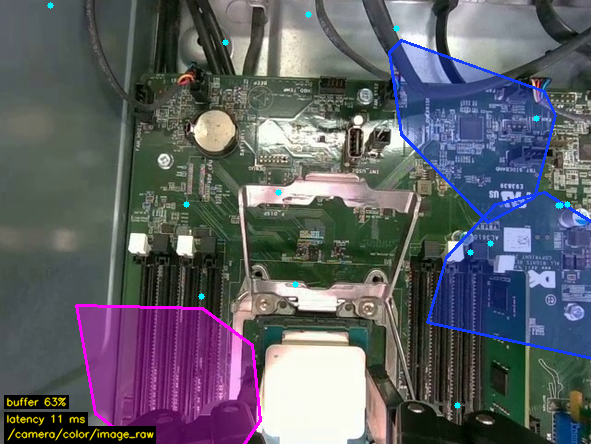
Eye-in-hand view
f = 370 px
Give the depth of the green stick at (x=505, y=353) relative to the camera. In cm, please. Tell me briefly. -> 14.8 cm.
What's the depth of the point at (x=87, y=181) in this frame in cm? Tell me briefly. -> Roughly 14.3 cm.
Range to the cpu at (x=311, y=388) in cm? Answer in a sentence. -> It's about 14.9 cm away.
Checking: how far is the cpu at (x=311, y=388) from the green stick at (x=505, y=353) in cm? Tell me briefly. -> About 8.0 cm apart.
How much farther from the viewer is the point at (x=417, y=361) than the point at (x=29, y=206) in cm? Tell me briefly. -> 5.3 cm.
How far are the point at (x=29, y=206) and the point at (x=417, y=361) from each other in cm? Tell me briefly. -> Looks like 16.2 cm.
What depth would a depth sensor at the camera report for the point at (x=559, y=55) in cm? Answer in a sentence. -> It's 16.4 cm away.
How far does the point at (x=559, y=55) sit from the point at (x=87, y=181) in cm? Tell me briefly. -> Around 21.1 cm.
